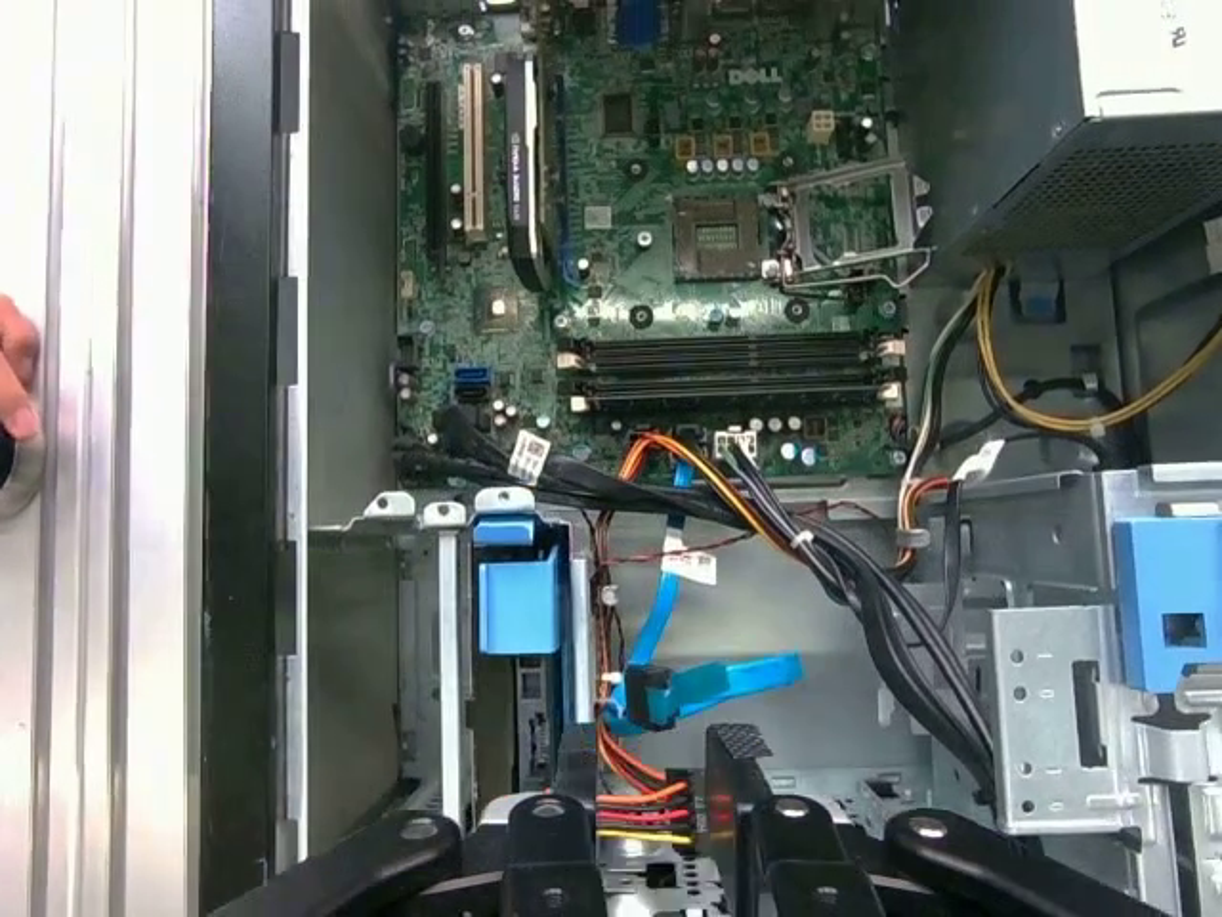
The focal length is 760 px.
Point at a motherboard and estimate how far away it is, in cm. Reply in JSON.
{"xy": [663, 214], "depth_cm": 37.2}
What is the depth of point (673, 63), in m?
0.38
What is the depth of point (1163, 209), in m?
0.29
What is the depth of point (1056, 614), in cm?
20.7
